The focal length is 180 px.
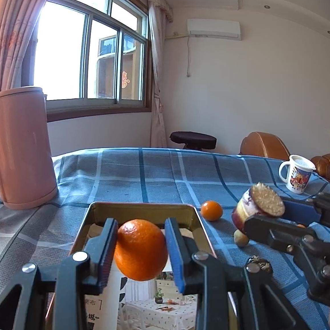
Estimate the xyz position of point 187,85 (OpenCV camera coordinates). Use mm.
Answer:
(380, -1204, 2463)

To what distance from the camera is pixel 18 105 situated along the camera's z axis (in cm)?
21.3

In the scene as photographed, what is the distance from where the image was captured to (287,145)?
2175 millimetres

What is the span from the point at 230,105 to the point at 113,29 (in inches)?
72.44

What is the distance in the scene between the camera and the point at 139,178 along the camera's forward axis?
40.8 centimetres

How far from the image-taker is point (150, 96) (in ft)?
7.767

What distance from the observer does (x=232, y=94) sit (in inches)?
90.19

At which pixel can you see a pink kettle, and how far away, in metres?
(22, 148), 0.241 metres

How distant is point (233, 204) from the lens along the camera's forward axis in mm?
357

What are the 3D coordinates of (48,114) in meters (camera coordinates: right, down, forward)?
(-0.764, -0.365, 0.961)

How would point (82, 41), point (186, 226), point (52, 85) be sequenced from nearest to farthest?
1. point (186, 226)
2. point (52, 85)
3. point (82, 41)

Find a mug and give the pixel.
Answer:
(296, 174)

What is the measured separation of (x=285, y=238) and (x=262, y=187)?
1.90 inches

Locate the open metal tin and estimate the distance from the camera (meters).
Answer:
(140, 206), 0.246 meters

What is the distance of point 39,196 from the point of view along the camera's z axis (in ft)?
0.896

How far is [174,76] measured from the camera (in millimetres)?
2481

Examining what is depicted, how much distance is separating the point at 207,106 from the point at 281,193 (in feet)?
7.427

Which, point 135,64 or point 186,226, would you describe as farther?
point 135,64

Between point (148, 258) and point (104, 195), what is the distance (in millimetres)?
264

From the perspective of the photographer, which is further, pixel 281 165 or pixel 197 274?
pixel 281 165
